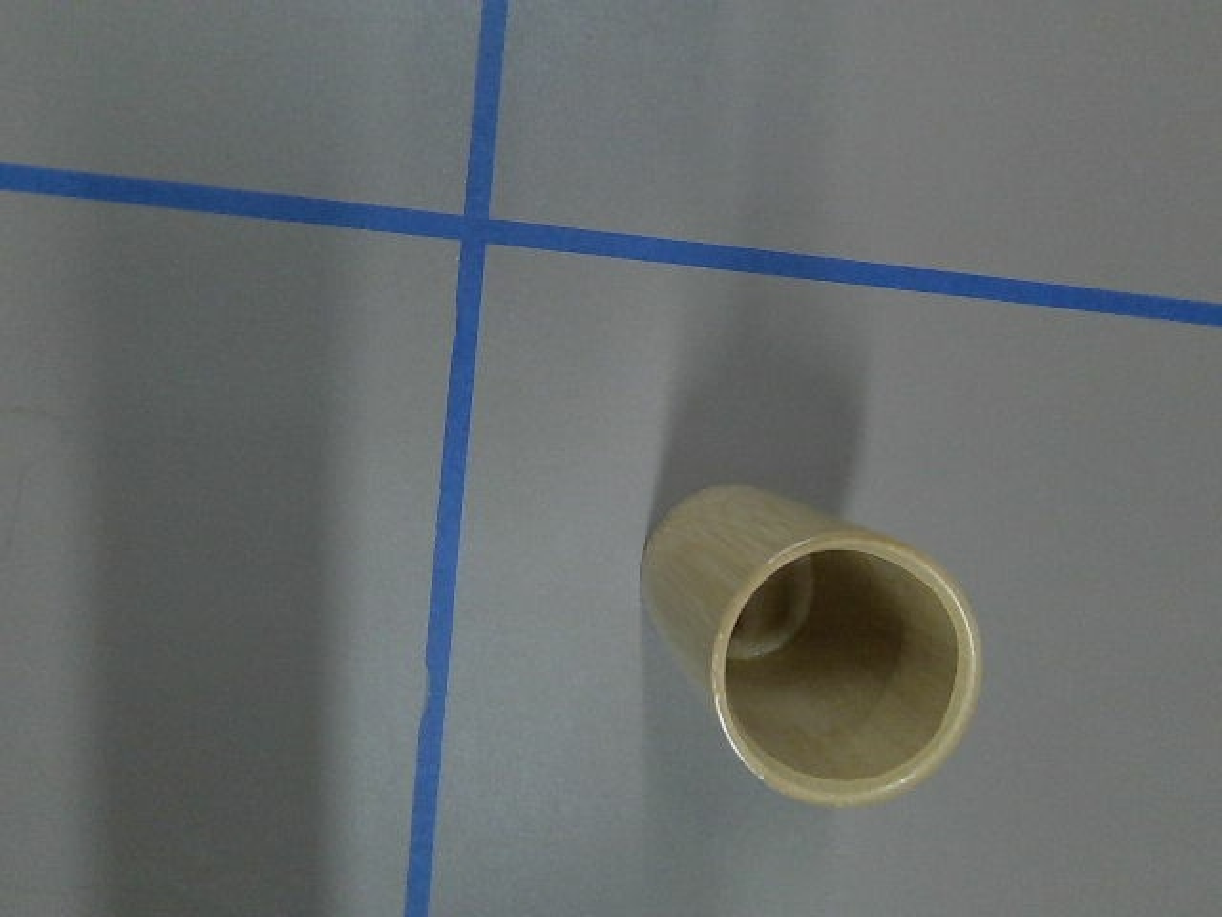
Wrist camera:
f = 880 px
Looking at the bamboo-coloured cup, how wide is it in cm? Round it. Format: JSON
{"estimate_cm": 8}
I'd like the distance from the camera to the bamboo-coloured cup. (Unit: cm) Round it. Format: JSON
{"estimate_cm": 36}
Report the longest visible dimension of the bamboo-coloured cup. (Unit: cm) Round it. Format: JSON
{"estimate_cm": 13}
